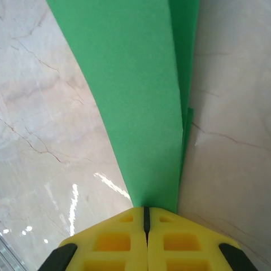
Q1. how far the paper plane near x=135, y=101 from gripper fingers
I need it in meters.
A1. 0.050 m in a straight line.

